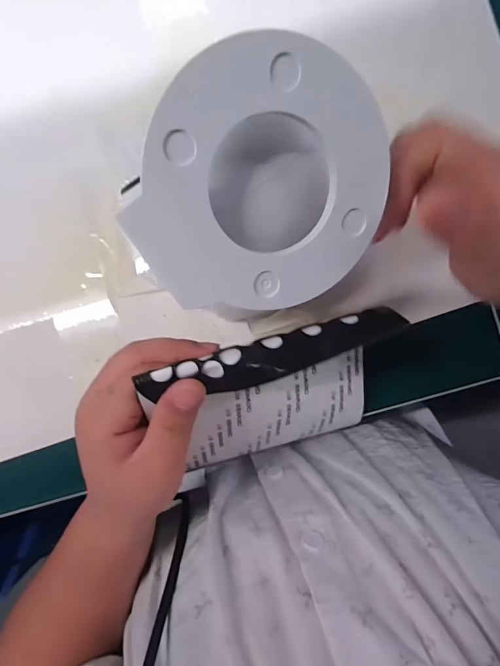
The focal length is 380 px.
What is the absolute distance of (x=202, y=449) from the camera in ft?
0.789

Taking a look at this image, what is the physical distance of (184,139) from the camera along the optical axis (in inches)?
4.93

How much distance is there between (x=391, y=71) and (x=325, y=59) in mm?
189

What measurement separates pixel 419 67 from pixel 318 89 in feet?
0.651

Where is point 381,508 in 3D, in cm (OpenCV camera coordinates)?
(7.9, 10.5, 22.5)

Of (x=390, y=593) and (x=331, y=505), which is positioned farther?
(x=331, y=505)

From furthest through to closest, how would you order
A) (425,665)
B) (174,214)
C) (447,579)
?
(447,579)
(425,665)
(174,214)

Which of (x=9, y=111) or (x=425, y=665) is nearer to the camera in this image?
(x=425, y=665)

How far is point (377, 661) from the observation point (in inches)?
6.48

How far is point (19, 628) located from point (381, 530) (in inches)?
9.67

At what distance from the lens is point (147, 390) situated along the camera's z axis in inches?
6.98

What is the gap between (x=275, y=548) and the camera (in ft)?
0.685

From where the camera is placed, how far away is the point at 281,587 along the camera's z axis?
0.194 m

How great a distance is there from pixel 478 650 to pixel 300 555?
84mm

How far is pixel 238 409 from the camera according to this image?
214mm

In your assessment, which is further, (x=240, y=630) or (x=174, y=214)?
(x=240, y=630)

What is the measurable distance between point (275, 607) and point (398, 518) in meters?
0.083

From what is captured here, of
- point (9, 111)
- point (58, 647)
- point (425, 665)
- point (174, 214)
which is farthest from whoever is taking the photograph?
point (9, 111)

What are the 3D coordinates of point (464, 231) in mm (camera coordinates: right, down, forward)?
(79, -38, 138)

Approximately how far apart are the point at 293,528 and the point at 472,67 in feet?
1.090

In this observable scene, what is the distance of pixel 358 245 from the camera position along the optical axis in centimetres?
15.5

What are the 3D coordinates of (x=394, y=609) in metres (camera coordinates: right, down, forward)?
(0.071, 0.135, 0.183)

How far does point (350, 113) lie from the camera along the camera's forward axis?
134 mm
